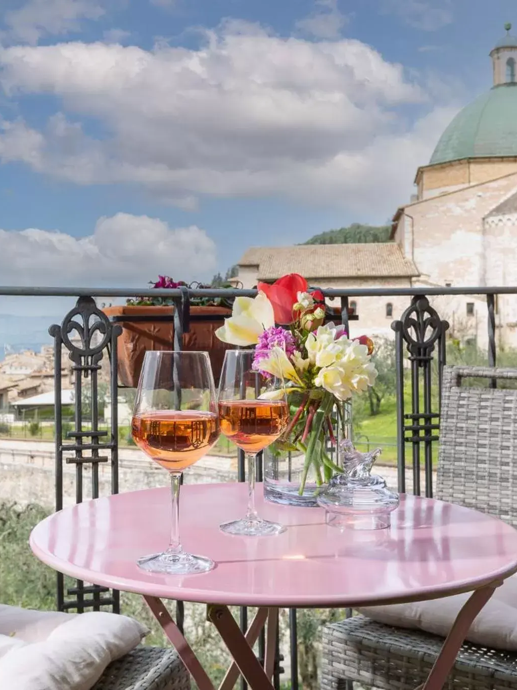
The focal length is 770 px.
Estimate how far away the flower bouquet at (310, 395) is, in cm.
100.3
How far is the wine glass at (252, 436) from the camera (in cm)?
95.5
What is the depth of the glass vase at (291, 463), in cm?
101.1
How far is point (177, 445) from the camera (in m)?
0.861
